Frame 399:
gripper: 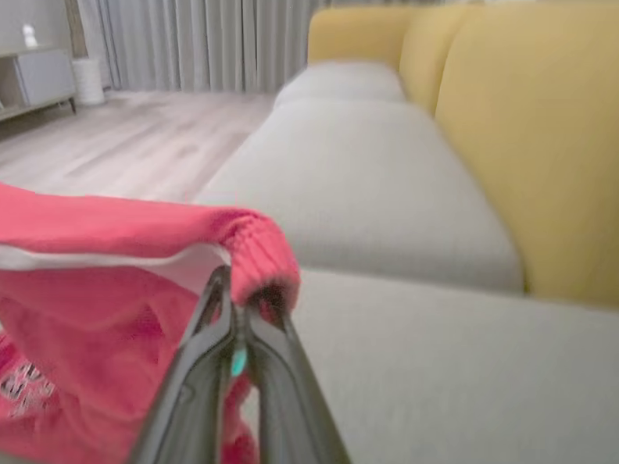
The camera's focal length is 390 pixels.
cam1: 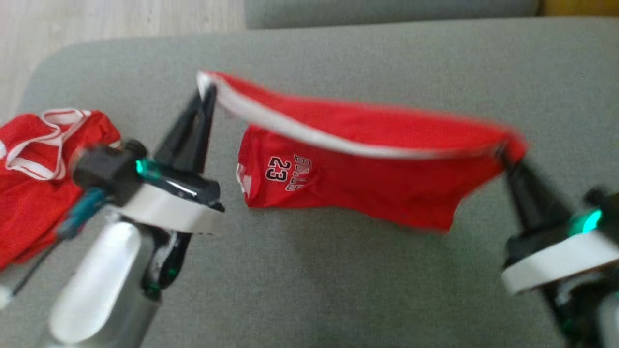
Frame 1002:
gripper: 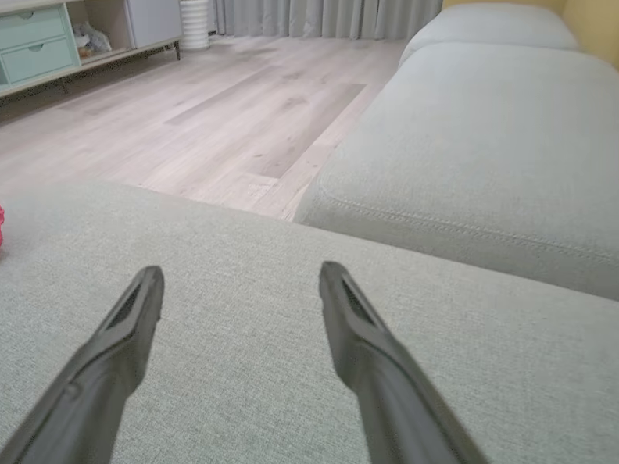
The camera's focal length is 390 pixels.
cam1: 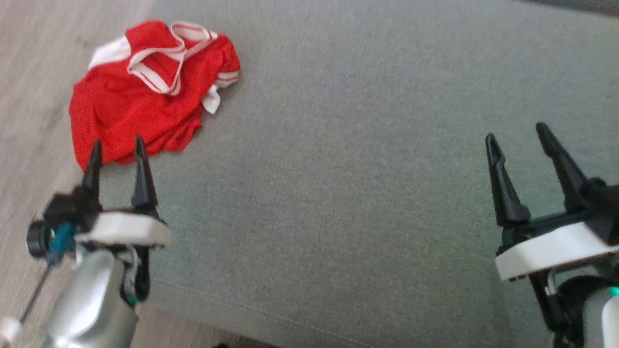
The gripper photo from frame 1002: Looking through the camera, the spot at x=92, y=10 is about 2367mm away.
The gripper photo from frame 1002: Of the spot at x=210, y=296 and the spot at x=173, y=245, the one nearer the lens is the spot at x=210, y=296.
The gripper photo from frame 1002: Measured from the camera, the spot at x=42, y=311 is 284mm away.
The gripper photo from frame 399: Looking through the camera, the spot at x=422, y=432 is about 300mm away.
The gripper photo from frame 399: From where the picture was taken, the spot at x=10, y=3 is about 2409mm away.
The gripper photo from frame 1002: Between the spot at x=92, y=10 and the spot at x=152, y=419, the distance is 2984mm.
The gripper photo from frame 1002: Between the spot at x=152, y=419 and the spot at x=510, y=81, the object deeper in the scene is the spot at x=510, y=81.
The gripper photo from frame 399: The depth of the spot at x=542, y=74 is 750mm.
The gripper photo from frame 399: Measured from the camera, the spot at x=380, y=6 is 2760mm away.
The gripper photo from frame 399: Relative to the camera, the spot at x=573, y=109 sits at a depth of 637mm.
